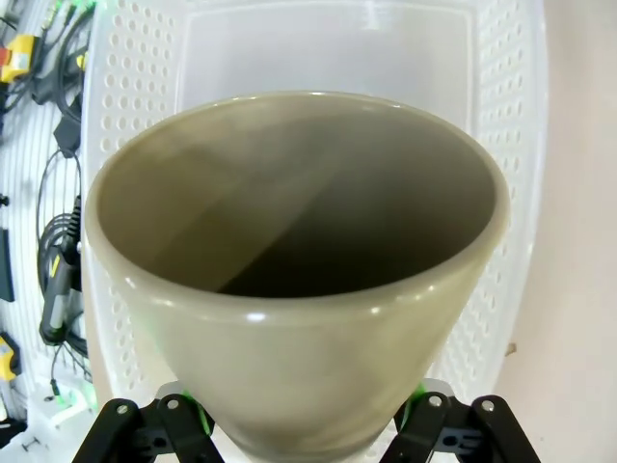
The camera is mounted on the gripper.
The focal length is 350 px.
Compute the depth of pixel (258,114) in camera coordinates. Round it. Roughly 4 inches
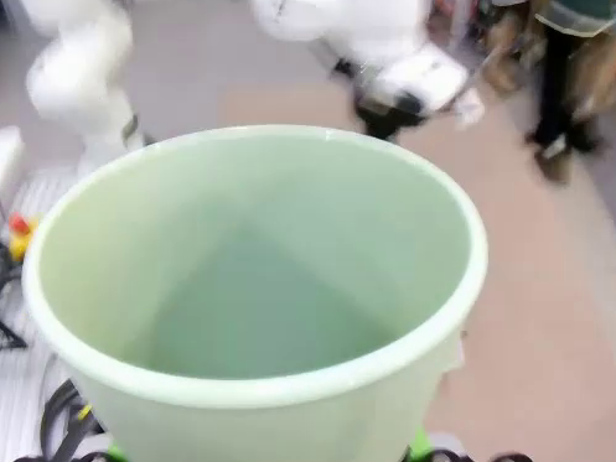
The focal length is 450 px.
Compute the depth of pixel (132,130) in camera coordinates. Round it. Roughly 30 inches
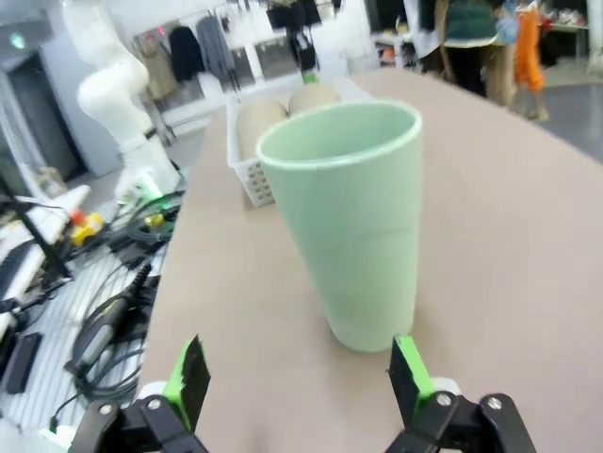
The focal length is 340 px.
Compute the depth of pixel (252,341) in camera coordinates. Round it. Roughly 11 inches
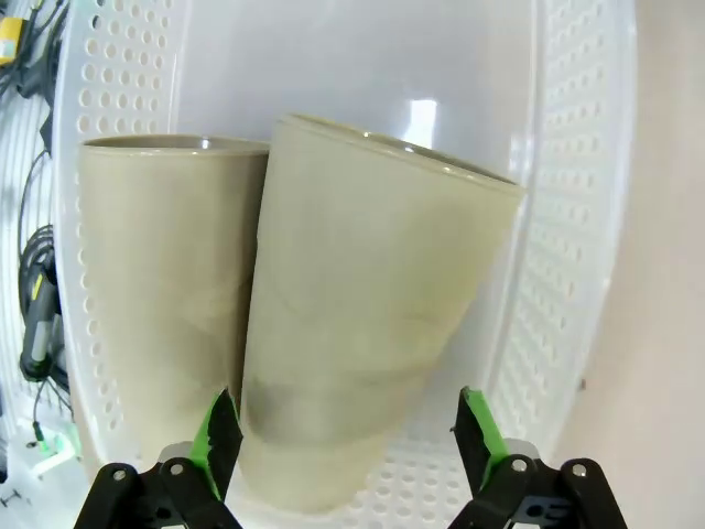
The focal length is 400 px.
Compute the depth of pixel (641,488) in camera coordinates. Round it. Roughly 7 inches
